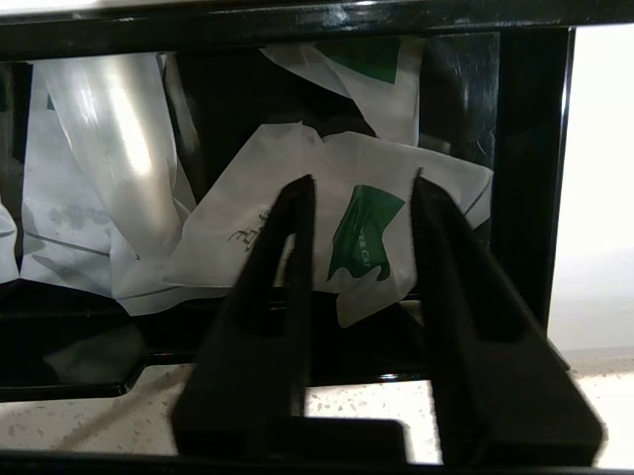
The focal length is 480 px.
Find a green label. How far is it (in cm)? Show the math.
Pixel: (374, 205)
Endpoints: (357, 277), (375, 188)
Span in the image = sqrt((375 - 357)^2 + (277 - 188)^2) = 91 px
Physical span: about 2.8 cm
Distance = focal length * physical span / span in the image = 480 * 2.8 / 91 = 14.8 cm
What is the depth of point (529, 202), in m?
0.140
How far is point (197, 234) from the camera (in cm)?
14.8
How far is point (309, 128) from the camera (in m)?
0.145
